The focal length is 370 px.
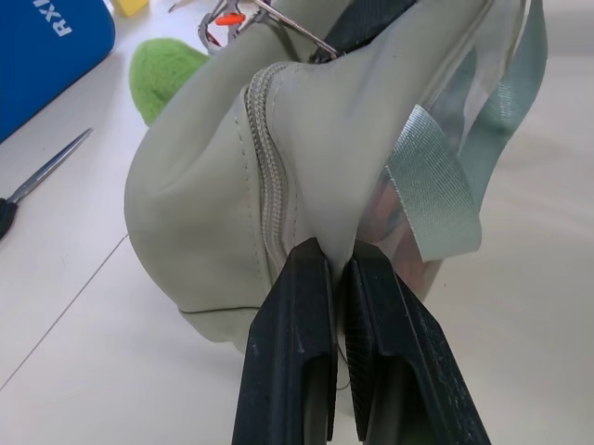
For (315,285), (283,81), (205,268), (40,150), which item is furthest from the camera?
(40,150)

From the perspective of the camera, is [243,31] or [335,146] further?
[243,31]

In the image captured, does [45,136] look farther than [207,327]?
Yes

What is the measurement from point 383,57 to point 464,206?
4.9cm

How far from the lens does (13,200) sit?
335mm

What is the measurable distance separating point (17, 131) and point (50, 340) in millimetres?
291

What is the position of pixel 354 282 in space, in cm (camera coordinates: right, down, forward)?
(1.2, 1.2, 7.4)

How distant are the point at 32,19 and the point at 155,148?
0.42 meters

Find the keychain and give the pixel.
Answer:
(165, 74)

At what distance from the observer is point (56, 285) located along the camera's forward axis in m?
0.27

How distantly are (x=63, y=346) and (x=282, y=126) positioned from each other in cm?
23.3

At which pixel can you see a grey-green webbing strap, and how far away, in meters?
[435,185], 0.098 meters

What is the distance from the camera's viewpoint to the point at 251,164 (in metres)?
0.10

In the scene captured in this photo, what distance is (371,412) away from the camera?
67 mm

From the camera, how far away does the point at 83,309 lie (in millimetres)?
250

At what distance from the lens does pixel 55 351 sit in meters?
0.24

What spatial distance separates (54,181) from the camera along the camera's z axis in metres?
0.34

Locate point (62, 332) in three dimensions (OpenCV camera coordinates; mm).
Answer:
(-157, 73, 243)

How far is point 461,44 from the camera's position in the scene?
0.10 m
